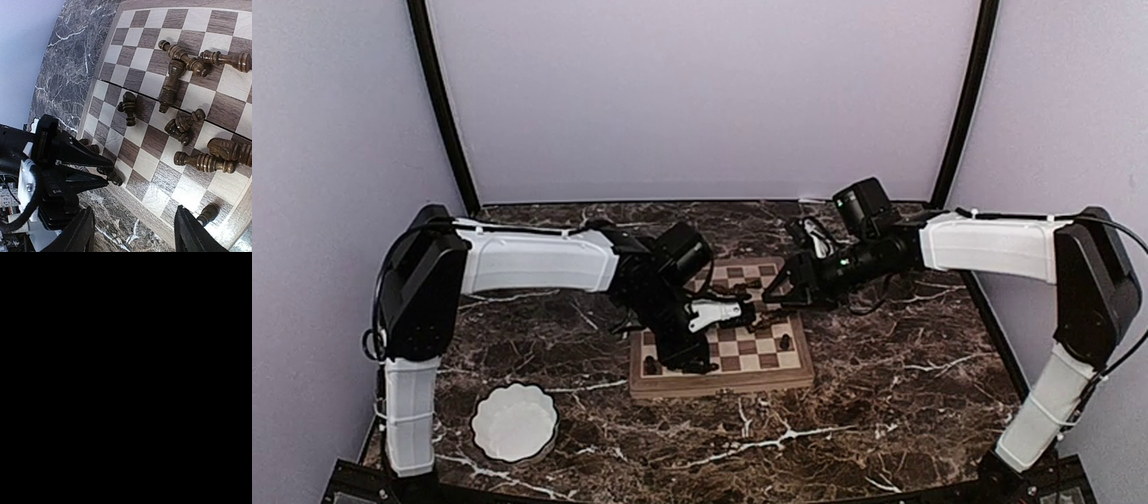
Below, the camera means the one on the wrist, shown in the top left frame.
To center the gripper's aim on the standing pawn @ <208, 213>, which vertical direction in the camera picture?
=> down
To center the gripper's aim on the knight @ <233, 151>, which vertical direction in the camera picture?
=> up
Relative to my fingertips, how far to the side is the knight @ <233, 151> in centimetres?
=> right by 7.9
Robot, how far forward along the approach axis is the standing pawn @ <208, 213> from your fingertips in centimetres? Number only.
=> 3.0
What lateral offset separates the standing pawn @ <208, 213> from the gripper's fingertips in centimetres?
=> right by 6.6
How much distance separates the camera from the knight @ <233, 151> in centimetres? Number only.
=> 12.8
